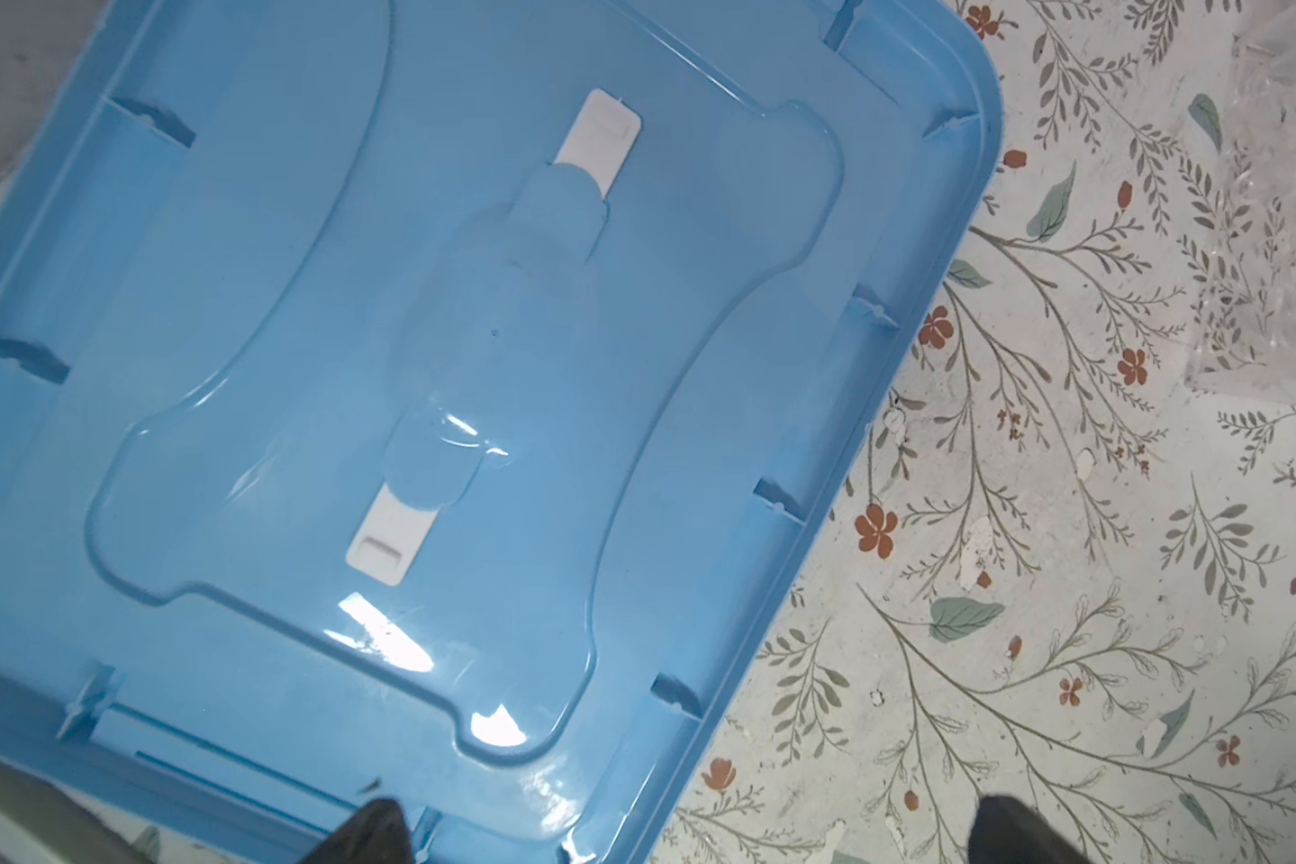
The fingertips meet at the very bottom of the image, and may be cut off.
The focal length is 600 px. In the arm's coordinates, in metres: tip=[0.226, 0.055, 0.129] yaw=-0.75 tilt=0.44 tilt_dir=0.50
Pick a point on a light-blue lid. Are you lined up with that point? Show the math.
Light-blue lid: at (303, 295)
Going straight down, the gripper lands at: (643, 624)
Error right in the picture ≈ -0.105 m
Error up in the picture ≈ 0.102 m
Picture right, in the arm's axes = (cos(yaw), sin(yaw)) = (cos(-0.75), sin(-0.75)) = (0.732, -0.682)
Picture up, in the arm's axes = (-sin(yaw), cos(yaw)) = (0.682, 0.732)
Move = error right · picture right + error up · picture up = -0.105 · (0.732, -0.682) + 0.102 · (0.682, 0.732) = (-0.007, 0.146) m
New position = tip + move = (0.226, 0.055) + (-0.007, 0.146) = (0.219, 0.201) m
Length of the move = √((-0.007)² + 0.146²) = 0.146 m
Lined up (within 0.02 m)? 0.146 ≥ 0.02, so no
